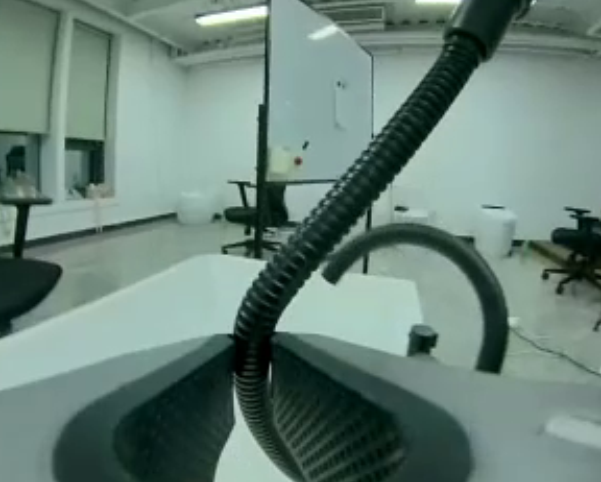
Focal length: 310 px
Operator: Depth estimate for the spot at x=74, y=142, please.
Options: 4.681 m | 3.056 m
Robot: 3.056 m
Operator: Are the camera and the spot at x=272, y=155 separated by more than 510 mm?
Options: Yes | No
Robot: Yes
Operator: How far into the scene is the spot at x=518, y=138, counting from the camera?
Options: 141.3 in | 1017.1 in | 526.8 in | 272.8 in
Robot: 141.3 in
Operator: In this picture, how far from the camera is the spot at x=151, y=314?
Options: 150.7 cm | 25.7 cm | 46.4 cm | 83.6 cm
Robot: 83.6 cm
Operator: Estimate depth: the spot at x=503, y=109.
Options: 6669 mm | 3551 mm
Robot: 3551 mm
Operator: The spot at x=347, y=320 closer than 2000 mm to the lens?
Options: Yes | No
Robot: Yes
